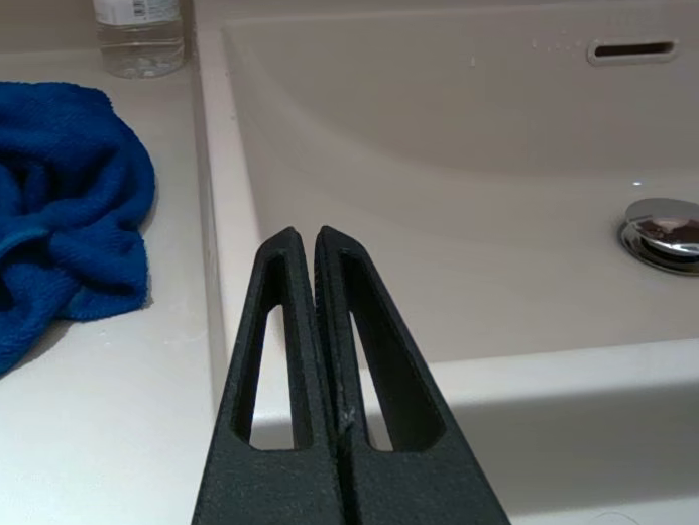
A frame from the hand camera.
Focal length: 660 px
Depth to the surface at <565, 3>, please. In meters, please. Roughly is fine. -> 0.48 m.
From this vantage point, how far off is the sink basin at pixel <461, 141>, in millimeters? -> 493 mm.
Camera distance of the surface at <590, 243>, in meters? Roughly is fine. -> 0.46 m.
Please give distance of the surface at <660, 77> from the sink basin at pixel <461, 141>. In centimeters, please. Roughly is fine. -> 15 cm.
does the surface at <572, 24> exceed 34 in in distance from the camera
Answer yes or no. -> No.
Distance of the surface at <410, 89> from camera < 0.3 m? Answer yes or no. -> No.
